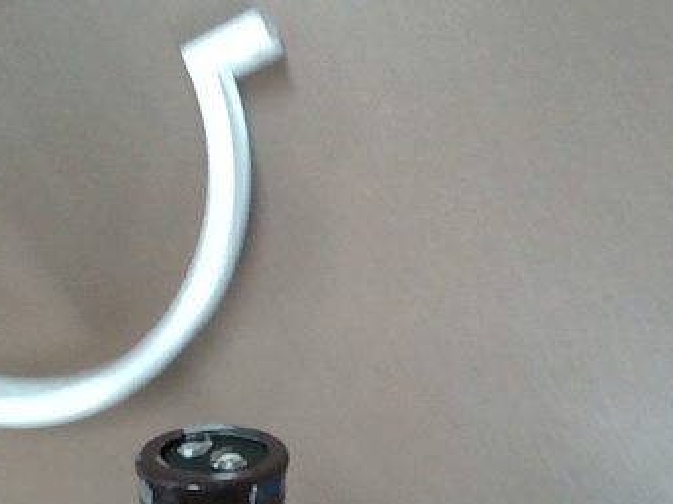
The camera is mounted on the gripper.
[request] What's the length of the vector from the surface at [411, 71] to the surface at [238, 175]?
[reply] 63 millimetres
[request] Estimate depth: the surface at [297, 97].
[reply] 251 millimetres
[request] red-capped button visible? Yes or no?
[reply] no
